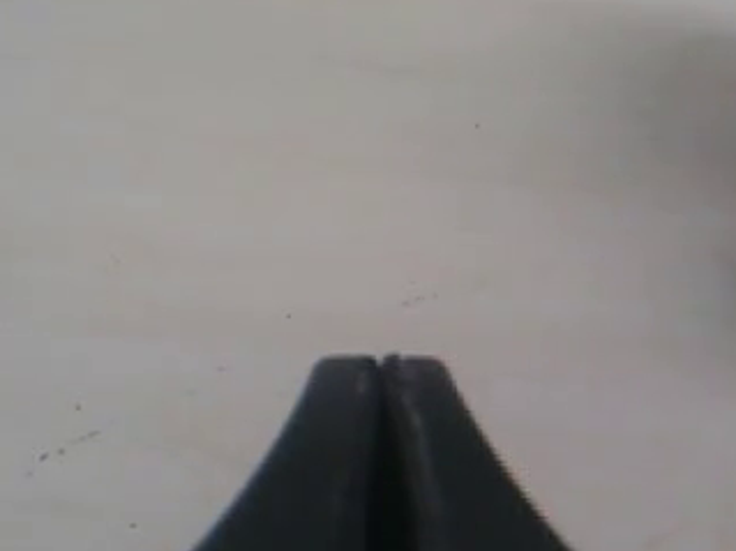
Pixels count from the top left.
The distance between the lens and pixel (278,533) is 8cm.
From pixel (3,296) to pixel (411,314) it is 13cm.
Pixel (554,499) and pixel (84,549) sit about 13cm from each other.
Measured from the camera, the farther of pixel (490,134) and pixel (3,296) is pixel (490,134).
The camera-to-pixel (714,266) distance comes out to 40cm.
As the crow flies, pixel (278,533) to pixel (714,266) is 34cm.
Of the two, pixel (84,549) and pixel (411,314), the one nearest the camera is pixel (84,549).
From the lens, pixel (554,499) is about 32cm away.
